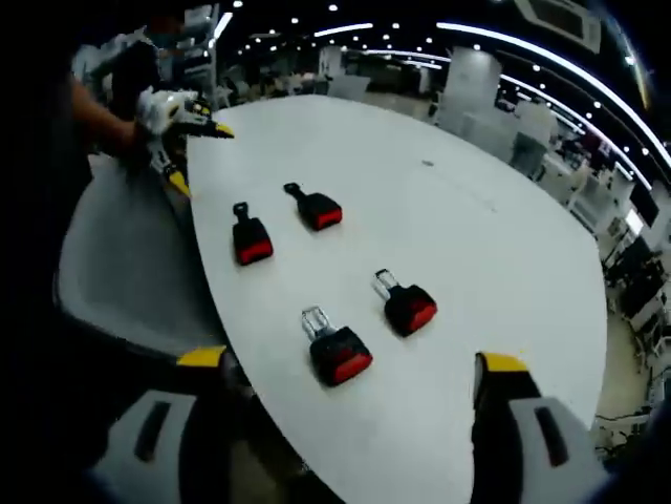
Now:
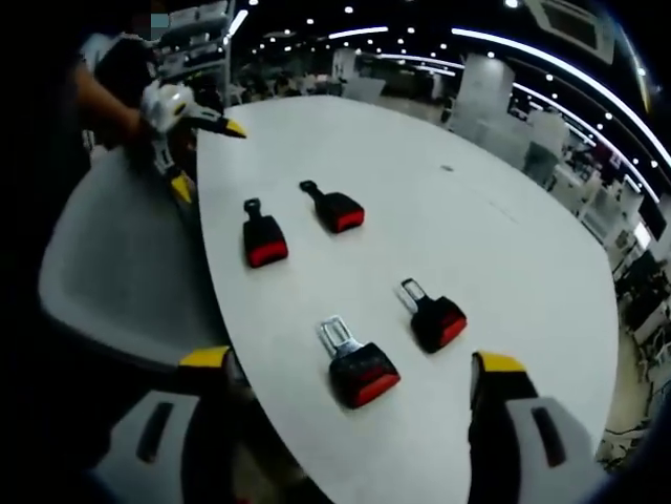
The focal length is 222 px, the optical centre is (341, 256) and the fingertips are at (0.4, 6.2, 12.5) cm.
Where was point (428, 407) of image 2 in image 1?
[401, 386]
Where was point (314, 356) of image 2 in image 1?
[297, 341]
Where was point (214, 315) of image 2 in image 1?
[209, 310]
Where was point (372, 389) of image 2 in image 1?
[348, 368]
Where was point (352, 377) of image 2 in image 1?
[329, 357]
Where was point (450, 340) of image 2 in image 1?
[421, 325]
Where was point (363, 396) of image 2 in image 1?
[339, 374]
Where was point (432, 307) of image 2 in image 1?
[403, 294]
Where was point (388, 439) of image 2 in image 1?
[365, 415]
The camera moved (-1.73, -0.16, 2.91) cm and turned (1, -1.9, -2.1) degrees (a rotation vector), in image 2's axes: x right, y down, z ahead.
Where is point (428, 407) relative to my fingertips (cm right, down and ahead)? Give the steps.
Same point in image 1: (401, 386)
Lens distortion: too large to triangulate
Estimated depth ≈ 16.1 cm
Right of the camera ≈ 8.2 cm
Down from the camera ≈ 14.2 cm
Offset = (right, down, depth) - fingertips = (8.2, 14.2, 16.1) - (0.4, 6.2, 12.5) = (7.8, 8.0, 3.6) cm
Between the fingers? no
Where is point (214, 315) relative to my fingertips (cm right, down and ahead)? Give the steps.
Same point in image 1: (209, 310)
Lens distortion: too large to triangulate
Estimated depth ≈ 21.4 cm
Right of the camera ≈ -14.2 cm
Down from the camera ≈ 6.6 cm
Offset = (right, down, depth) - fingertips = (-14.2, 6.6, 21.4) - (0.4, 6.2, 12.5) = (-14.6, 0.4, 8.9) cm
Between the fingers? no
